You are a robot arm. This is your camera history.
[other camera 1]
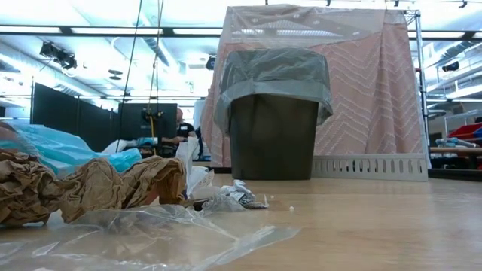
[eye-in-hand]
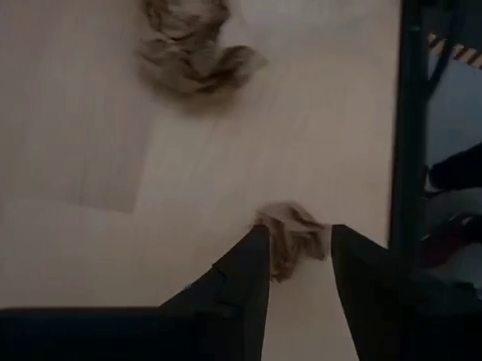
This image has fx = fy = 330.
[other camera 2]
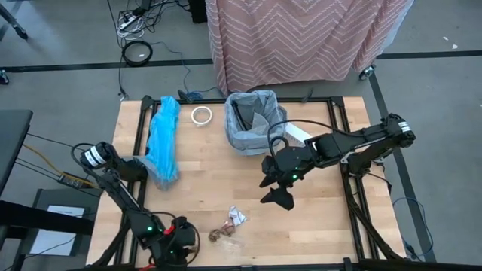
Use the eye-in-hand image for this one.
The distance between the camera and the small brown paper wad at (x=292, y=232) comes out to 13 centimeters.
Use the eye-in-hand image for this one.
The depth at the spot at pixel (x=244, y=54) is 14 centimeters.
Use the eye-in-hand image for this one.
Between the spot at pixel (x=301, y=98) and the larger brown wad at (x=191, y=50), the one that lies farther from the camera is the spot at pixel (x=301, y=98).
